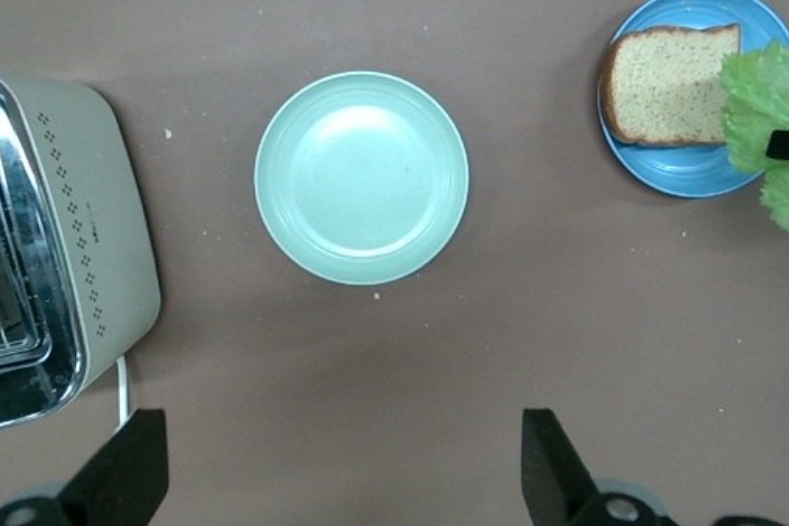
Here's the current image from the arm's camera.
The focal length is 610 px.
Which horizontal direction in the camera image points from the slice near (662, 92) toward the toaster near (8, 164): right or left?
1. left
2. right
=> 1
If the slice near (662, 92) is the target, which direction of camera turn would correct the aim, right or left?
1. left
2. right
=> 2
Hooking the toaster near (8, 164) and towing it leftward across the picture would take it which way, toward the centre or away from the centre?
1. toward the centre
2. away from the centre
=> 2
